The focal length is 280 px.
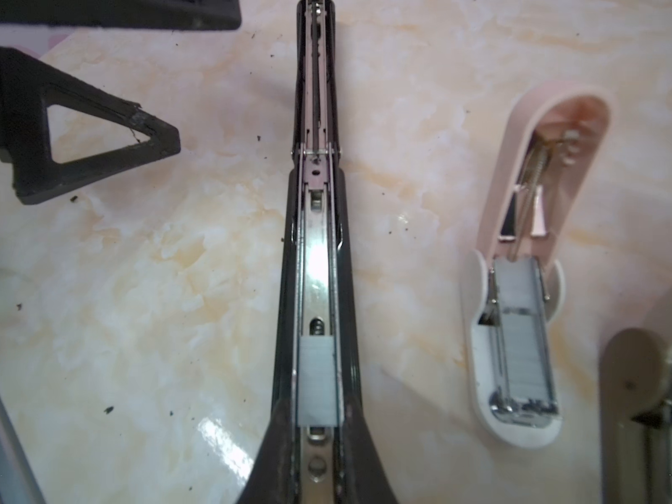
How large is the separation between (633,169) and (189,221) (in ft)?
0.777

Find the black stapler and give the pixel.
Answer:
[316,262]

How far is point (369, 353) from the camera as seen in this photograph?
0.126 metres

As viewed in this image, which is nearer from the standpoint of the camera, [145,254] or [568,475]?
[568,475]

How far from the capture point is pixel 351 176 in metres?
0.168

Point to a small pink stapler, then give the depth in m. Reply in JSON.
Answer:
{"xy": [532, 182], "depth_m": 0.097}

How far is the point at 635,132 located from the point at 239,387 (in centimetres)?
23.0

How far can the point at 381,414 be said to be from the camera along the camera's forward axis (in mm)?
116

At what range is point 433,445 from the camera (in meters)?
0.111

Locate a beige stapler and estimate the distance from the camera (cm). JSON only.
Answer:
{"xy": [633, 370], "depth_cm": 10.2}

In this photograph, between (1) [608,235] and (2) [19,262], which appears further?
(2) [19,262]

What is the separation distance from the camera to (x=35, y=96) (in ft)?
0.407

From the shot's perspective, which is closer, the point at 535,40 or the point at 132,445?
the point at 132,445

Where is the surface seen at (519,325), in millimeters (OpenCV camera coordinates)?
(66, 25, 108)

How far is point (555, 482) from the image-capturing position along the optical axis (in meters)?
0.104

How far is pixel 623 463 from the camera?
0.099m

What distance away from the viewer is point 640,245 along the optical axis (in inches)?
5.26

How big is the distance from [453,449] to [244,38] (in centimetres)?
30.8

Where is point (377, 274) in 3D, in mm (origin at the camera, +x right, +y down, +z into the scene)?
(20, 10, 141)

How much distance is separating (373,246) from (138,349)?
131mm
